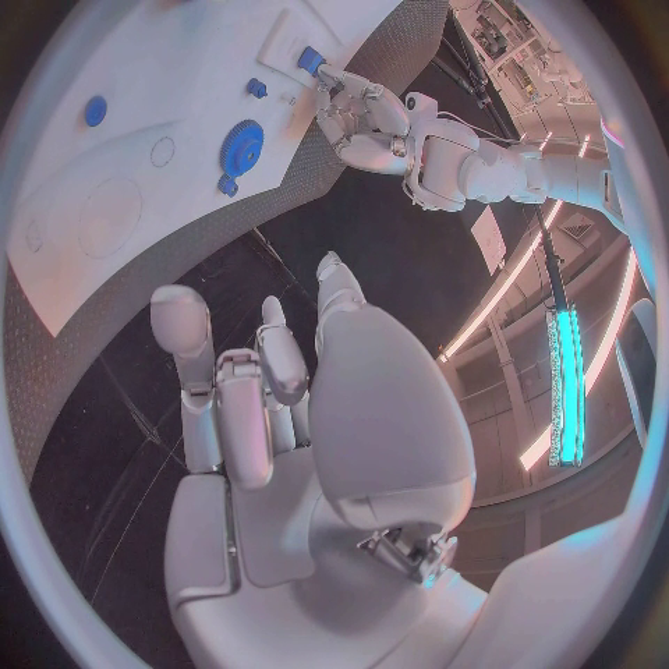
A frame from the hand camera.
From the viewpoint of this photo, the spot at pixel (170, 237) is 0.168 m away.
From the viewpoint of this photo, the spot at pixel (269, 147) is 0.215 m away.
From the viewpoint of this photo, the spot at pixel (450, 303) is 1.019 m away.
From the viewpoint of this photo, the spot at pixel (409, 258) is 0.963 m away.
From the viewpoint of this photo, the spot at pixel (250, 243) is 0.853 m away.
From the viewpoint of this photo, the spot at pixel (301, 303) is 1.026 m away.
